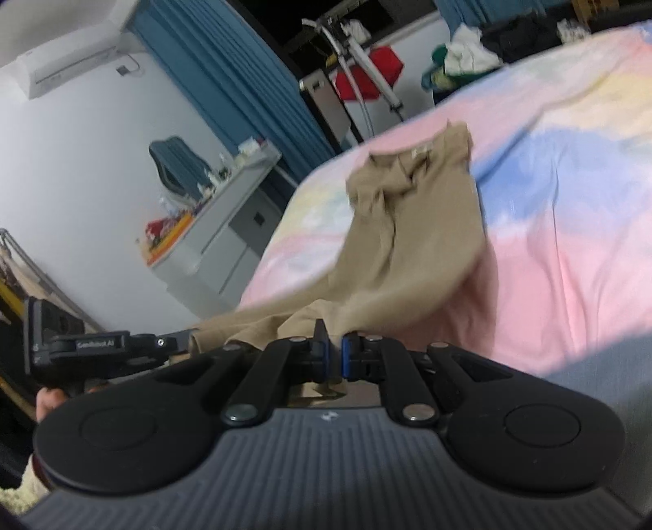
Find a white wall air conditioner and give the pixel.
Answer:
(73, 61)

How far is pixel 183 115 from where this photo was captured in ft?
6.74

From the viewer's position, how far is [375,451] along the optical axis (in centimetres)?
4.7

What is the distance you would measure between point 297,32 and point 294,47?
0.13 meters

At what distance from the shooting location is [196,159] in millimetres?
2046

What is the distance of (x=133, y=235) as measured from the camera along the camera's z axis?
4.777 ft

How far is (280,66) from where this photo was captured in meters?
1.83

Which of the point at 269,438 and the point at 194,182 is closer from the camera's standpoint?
the point at 269,438

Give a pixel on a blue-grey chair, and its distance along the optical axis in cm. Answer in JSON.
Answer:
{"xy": [179, 162], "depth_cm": 189.3}

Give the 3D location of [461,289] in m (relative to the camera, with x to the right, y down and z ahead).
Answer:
(0.156, 0.041, 0.338)

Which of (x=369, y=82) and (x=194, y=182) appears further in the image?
(x=194, y=182)

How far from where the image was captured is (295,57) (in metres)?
2.08

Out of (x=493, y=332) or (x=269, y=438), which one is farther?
(x=493, y=332)

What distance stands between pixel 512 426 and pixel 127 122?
2310 millimetres

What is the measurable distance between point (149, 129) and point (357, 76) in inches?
58.30

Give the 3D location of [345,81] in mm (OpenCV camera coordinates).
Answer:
(73, -930, 1434)

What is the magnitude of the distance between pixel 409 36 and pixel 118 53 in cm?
219.9

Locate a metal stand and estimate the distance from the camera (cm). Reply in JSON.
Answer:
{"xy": [374, 70], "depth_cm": 119.4}

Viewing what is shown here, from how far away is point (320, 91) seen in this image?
50.86 inches

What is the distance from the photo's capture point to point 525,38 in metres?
0.86
